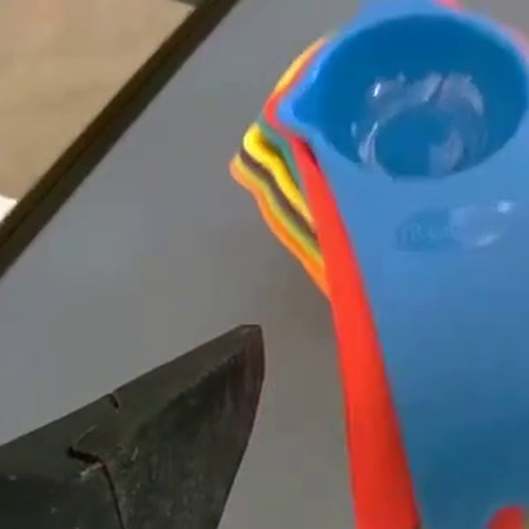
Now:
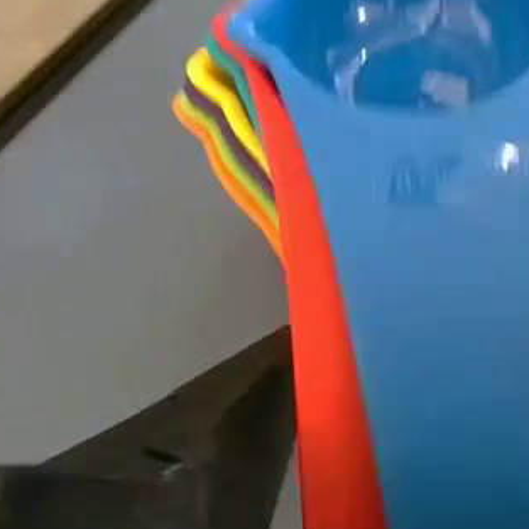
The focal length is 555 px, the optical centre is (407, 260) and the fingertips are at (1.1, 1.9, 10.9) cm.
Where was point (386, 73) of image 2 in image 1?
[399, 138]
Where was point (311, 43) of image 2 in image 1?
[338, 118]
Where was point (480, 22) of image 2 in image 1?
[474, 95]
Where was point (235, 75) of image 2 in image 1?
[283, 148]
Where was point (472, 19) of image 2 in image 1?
[467, 92]
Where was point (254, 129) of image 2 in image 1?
[298, 189]
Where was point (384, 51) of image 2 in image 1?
[397, 117]
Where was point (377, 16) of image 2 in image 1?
[390, 89]
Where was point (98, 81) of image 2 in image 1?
[149, 132]
